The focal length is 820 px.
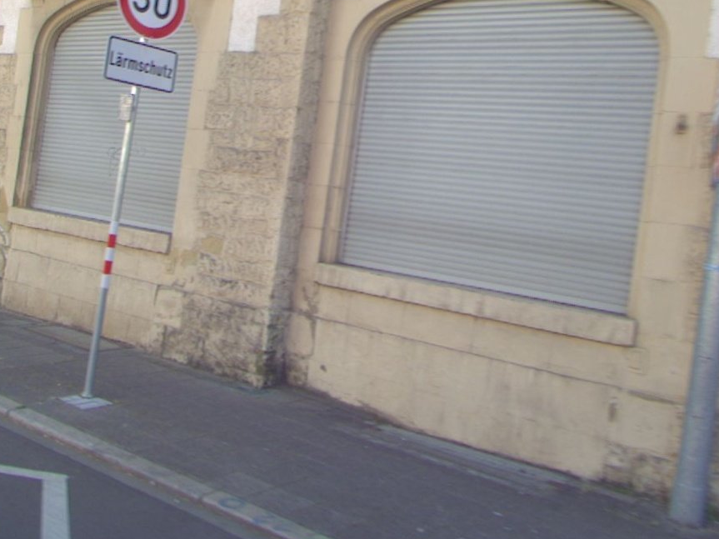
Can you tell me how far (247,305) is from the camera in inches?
287

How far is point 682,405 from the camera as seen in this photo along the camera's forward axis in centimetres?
566

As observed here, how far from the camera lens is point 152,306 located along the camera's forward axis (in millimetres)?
7903

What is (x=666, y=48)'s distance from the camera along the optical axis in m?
5.84

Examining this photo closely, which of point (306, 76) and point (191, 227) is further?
point (191, 227)

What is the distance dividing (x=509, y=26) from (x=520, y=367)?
2.58 meters

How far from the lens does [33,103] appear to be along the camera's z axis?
9.28m

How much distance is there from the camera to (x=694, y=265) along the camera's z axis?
5642 millimetres

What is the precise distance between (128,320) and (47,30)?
3596 millimetres

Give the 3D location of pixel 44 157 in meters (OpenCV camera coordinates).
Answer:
(-3.69, -1.25, 9.25)

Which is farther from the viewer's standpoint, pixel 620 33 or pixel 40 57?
pixel 40 57

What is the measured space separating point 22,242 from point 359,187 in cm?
429

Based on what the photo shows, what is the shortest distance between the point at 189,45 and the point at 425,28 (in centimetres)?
256

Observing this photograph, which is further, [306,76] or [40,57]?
[40,57]

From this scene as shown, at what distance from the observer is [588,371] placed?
600 cm

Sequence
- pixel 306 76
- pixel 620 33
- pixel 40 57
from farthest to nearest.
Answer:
1. pixel 40 57
2. pixel 306 76
3. pixel 620 33

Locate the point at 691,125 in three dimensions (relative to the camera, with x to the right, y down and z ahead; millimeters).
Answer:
(2212, -938, 5681)

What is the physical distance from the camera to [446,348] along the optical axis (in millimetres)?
6575

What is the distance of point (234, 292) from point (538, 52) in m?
3.25

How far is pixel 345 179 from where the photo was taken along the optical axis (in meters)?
7.28

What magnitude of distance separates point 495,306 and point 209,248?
108 inches

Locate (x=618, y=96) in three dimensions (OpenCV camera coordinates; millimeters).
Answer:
(1877, -1225, 6124)

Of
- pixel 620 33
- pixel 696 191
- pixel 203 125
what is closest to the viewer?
pixel 696 191
